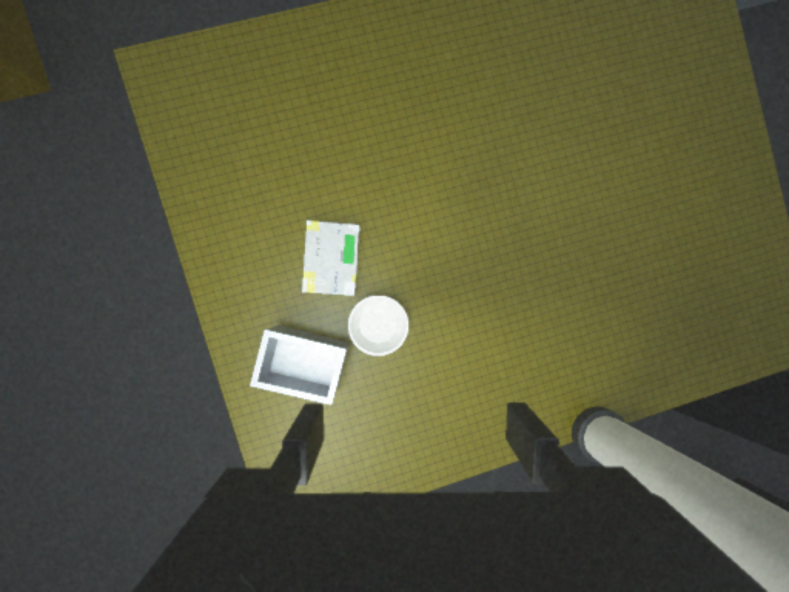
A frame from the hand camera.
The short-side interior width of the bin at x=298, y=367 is 65 mm.
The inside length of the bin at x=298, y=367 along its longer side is 100 mm.
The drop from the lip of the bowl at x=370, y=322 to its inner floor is 18 mm.
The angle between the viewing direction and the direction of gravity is 4 degrees.
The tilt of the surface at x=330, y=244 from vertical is 90 degrees.
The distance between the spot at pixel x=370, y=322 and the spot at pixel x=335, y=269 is 101 mm.
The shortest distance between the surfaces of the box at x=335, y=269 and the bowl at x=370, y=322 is 14 mm.
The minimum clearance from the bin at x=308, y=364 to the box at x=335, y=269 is 61 mm.
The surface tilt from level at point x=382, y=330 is 1 degree.
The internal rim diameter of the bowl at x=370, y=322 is 85 mm.
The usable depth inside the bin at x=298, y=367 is 50 mm.
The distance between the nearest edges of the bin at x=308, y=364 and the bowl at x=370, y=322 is 9 mm.
